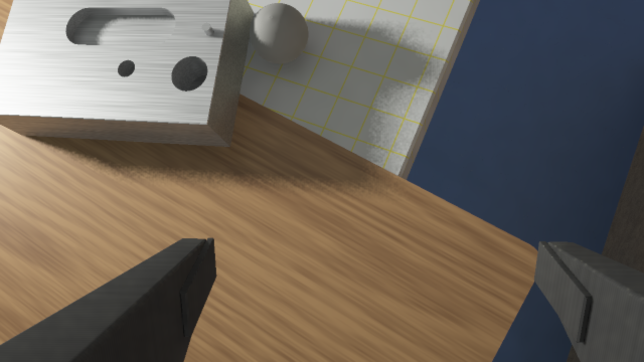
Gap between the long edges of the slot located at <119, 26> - 29 mm
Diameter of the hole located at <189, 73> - 25 mm
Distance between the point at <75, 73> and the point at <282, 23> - 143 mm
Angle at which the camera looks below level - 70 deg
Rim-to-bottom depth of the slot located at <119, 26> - 9 mm
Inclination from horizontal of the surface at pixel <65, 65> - 0 deg
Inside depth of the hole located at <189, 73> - 26 mm
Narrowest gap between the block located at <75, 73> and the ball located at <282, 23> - 9 mm
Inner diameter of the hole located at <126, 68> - 12 mm
